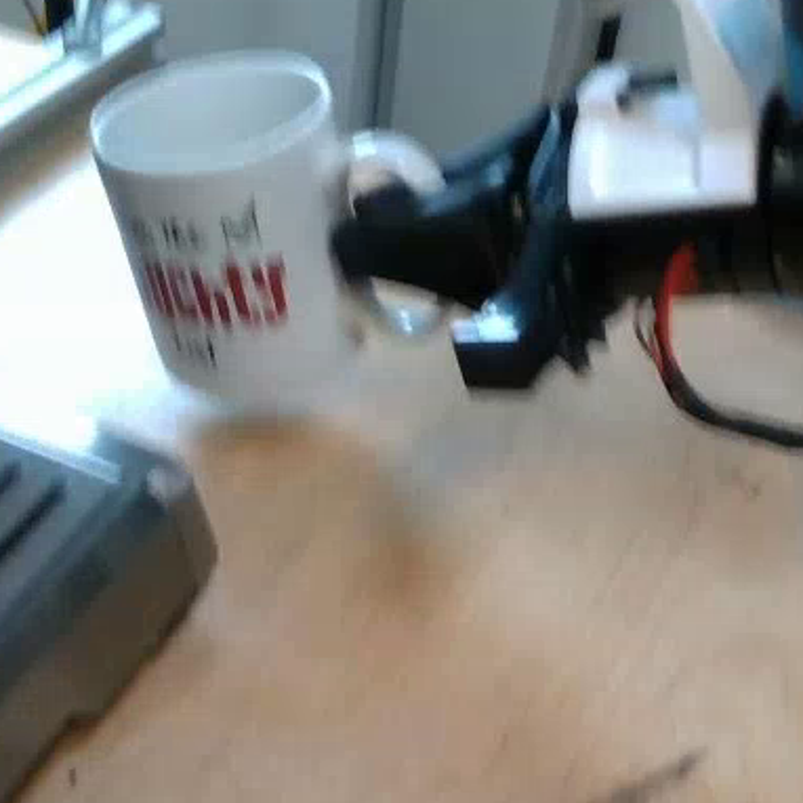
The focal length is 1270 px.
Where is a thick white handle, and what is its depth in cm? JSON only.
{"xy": [383, 156], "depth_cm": 40.8}
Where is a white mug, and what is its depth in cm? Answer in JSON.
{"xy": [230, 171], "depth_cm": 38.4}
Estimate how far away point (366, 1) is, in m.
1.308
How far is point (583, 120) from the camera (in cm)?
36.0
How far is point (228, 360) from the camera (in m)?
0.438
